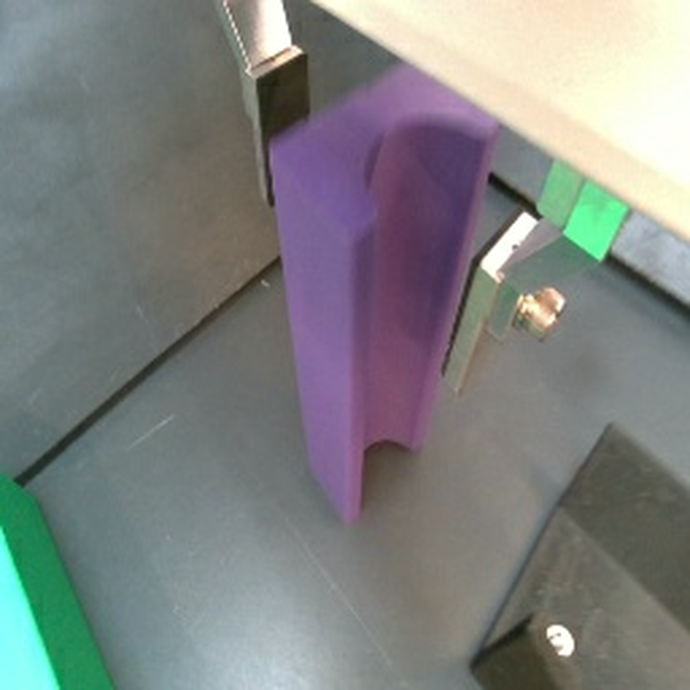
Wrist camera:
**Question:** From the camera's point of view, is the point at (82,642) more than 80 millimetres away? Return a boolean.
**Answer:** true

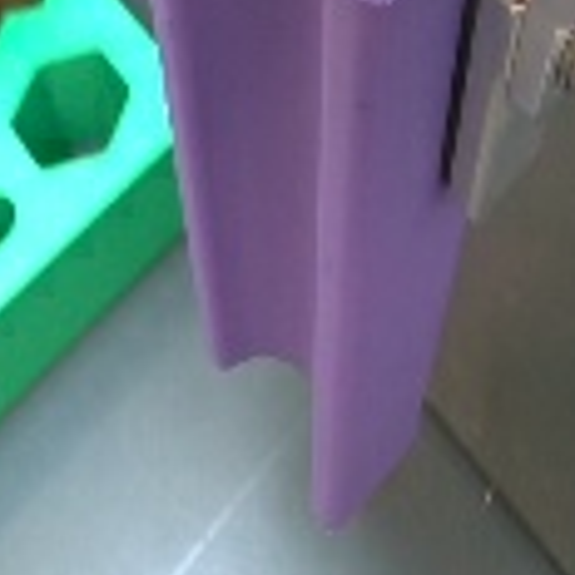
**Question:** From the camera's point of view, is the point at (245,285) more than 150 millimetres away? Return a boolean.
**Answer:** true

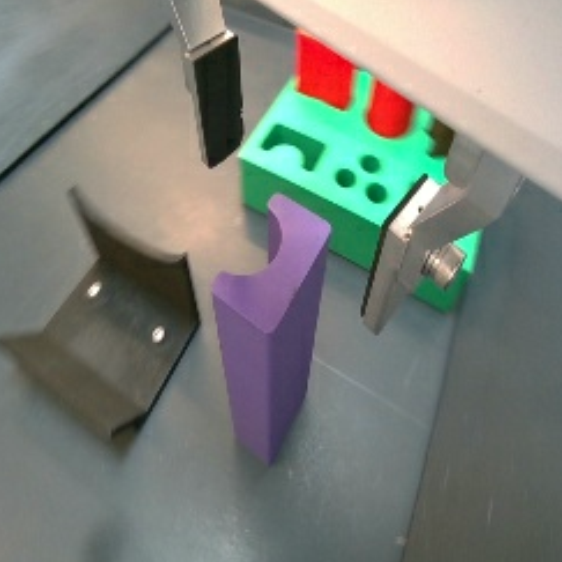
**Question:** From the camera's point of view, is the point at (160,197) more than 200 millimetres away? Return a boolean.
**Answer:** true

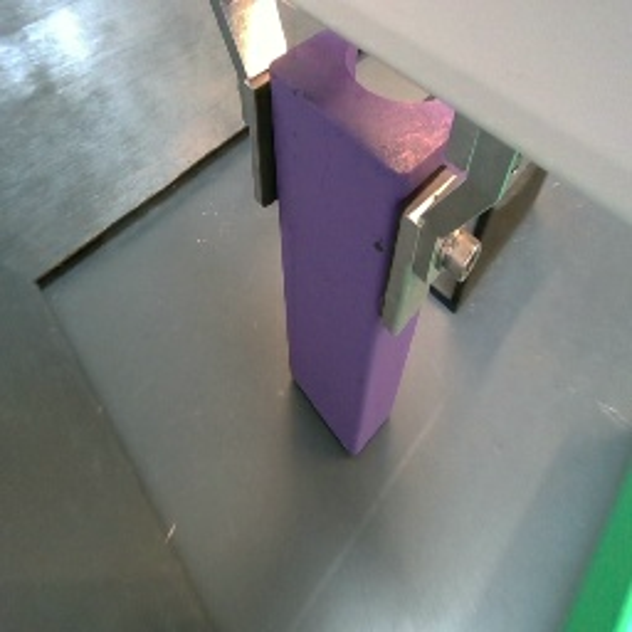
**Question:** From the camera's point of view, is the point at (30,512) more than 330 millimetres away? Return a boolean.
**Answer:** false

